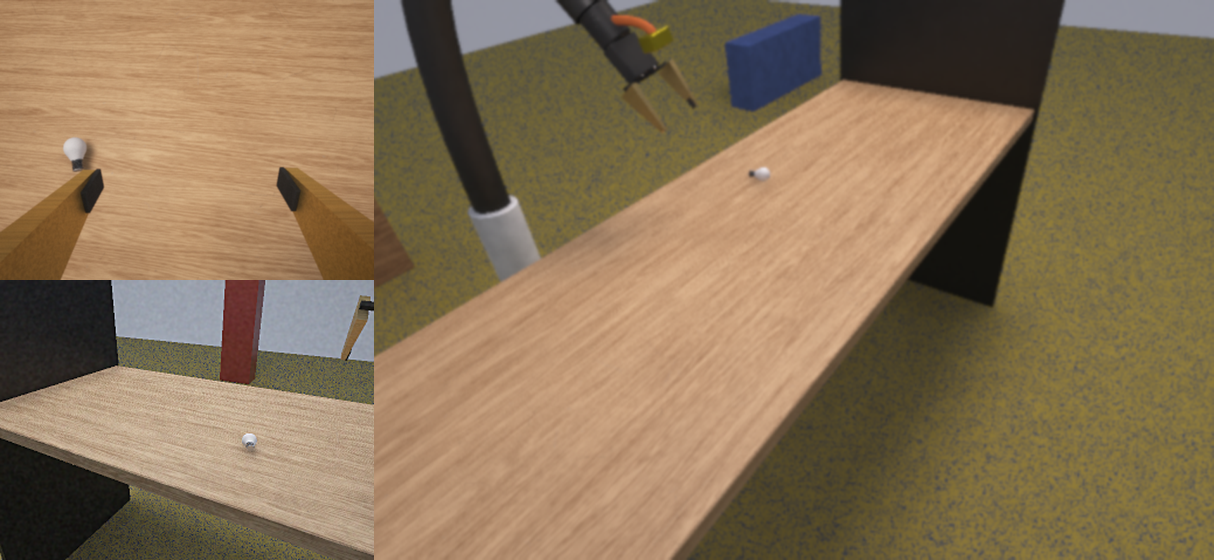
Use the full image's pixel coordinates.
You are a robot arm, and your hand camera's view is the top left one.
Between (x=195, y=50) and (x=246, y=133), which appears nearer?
(x=246, y=133)

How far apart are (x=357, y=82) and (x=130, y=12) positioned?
1.109 ft

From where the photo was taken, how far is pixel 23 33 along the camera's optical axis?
0.380 meters

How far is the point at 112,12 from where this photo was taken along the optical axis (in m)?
0.371

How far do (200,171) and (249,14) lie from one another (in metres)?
0.239

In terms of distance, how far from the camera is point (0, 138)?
34.1 centimetres

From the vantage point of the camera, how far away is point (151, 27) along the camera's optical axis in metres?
0.357

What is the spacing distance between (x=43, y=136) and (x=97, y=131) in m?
0.080

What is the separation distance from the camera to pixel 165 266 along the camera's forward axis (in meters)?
0.279

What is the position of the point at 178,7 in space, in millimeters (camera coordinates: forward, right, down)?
(360, -13, -202)

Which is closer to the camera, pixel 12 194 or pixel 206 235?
pixel 206 235

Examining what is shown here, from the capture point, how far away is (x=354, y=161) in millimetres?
284

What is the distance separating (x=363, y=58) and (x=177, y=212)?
315 mm

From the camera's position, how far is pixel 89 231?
298 millimetres

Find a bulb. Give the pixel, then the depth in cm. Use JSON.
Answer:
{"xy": [75, 152], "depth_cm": 29.9}

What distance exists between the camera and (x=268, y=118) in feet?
1.008

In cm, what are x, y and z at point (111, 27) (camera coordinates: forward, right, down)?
(36.5, -11.7, -17.4)

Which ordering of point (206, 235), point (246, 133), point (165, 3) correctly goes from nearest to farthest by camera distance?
point (206, 235) → point (246, 133) → point (165, 3)
